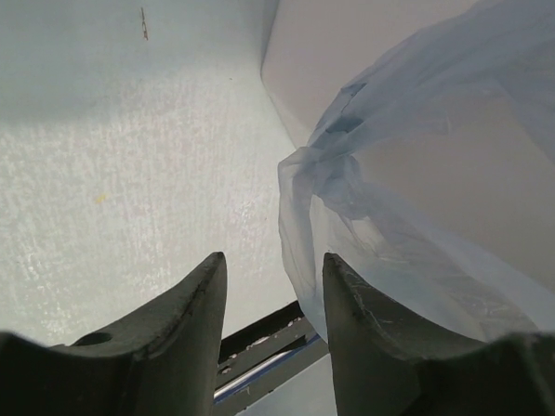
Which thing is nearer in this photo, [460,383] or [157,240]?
[460,383]

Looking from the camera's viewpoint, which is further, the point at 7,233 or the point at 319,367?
the point at 319,367

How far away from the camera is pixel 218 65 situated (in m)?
0.170

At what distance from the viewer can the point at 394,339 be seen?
0.233ft

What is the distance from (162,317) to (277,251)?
204mm

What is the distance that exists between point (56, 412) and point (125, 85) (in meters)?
0.134

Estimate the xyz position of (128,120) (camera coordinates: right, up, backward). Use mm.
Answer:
(-59, 35, -160)

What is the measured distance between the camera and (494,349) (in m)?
0.037

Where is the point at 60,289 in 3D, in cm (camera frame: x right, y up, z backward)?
(-10.3, -3.9, -18.8)

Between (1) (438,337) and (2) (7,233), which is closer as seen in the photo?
(1) (438,337)

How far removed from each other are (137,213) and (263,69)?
90mm

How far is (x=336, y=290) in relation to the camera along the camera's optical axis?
0.108m

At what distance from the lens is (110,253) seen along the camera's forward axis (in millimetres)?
194

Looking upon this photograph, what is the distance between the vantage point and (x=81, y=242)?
0.180 meters

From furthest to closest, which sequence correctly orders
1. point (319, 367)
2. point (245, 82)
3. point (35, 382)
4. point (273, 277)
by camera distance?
1. point (319, 367)
2. point (273, 277)
3. point (245, 82)
4. point (35, 382)

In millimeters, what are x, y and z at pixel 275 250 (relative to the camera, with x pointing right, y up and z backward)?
(-1, -30, -286)

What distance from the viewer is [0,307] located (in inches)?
6.83

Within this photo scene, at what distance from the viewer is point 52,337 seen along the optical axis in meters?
0.203

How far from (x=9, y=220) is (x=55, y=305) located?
57mm

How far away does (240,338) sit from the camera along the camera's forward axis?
13.19 inches

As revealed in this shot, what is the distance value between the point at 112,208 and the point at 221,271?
0.260ft

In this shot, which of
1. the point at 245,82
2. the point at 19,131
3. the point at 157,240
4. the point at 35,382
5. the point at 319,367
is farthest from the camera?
the point at 319,367

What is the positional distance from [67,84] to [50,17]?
0.022m
